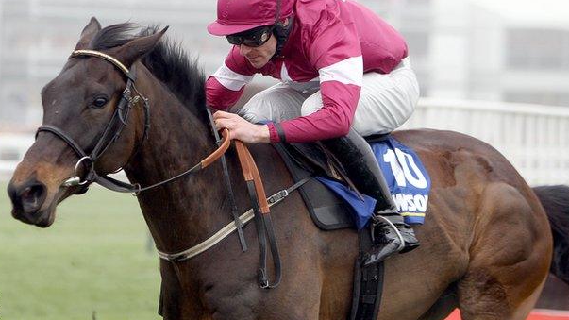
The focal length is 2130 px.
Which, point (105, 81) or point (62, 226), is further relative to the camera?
point (62, 226)

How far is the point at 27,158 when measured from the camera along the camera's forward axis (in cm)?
696

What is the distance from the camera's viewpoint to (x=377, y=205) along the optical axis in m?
8.63

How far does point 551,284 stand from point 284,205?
124 inches

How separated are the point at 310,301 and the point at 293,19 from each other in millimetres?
1138

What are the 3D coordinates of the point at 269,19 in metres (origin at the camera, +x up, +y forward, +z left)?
(0.53, 8.04, 0.06)

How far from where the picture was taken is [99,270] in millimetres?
17888

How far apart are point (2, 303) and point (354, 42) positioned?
22.1 feet

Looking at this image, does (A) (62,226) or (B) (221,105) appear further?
(A) (62,226)

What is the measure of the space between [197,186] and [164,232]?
0.21m

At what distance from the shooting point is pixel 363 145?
27.9 ft

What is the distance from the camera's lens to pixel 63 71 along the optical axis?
7.38 metres

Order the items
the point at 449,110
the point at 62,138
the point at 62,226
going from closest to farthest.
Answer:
the point at 62,138
the point at 449,110
the point at 62,226

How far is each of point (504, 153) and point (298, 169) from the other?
42.7 ft

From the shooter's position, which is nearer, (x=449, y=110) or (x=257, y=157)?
(x=257, y=157)

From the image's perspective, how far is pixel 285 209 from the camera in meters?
8.20

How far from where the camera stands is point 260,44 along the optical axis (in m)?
8.18

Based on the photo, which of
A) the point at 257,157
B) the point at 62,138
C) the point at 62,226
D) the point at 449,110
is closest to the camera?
the point at 62,138

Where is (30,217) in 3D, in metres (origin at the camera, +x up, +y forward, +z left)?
(-0.18, 6.83, 0.81)

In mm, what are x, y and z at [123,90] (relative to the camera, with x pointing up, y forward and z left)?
(244, 7456, 565)

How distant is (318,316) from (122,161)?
1156 mm

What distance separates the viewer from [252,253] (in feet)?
25.9

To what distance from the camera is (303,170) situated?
8.45m
